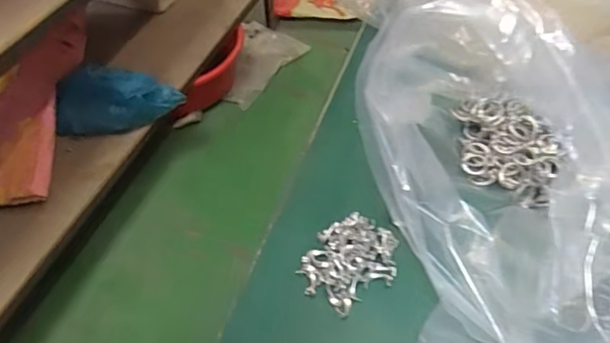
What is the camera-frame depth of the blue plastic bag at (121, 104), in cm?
112.4
